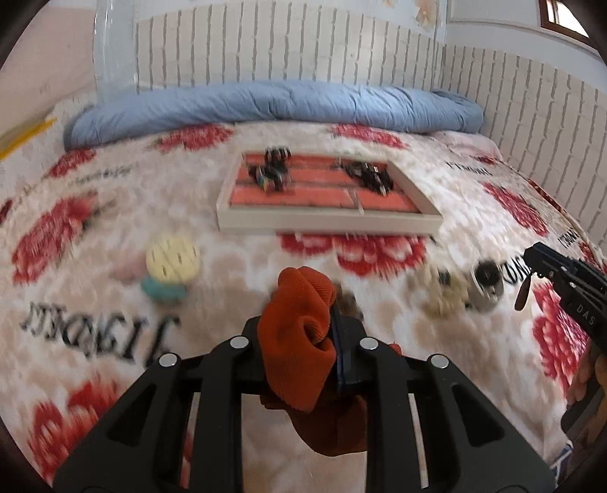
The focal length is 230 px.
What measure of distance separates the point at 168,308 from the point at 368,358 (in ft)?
0.667

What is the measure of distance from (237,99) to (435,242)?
2.537ft

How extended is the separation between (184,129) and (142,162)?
290 mm

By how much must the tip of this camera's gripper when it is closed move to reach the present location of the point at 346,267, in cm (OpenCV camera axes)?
(5.0, -0.4, 13.7)

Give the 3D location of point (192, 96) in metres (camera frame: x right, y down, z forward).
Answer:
(-0.411, -0.537, 0.679)

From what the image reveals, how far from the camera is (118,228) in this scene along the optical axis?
27.6 cm

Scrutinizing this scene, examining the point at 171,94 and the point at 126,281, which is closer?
the point at 126,281

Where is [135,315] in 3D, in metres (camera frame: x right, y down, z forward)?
(-0.170, 0.075, 0.184)

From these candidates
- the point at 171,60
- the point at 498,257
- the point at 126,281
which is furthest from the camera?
the point at 171,60

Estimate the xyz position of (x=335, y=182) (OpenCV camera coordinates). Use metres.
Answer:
(0.060, -0.109, 0.427)

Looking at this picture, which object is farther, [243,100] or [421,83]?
[421,83]

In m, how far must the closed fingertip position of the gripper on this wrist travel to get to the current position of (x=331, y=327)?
0.048

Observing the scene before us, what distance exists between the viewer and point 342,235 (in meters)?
0.314

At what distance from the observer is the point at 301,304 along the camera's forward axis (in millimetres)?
83

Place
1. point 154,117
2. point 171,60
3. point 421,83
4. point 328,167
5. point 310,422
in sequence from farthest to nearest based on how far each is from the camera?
point 421,83
point 171,60
point 154,117
point 328,167
point 310,422

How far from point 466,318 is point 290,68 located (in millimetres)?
1289

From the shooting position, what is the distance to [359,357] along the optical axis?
2.86 inches

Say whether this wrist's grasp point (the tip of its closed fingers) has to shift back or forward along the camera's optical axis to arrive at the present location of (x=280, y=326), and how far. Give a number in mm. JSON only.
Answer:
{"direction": "back", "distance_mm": 54}

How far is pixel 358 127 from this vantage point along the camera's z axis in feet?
2.675

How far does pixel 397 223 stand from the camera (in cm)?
30.9

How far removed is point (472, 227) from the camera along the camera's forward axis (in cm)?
36.0

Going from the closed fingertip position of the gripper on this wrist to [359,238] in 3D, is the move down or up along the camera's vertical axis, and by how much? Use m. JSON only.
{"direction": "up", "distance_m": 0.039}

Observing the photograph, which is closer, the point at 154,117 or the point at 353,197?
the point at 353,197

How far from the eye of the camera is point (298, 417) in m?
0.078

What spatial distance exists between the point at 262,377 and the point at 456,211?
1.547ft

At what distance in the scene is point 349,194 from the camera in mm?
397

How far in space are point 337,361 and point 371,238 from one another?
262 mm
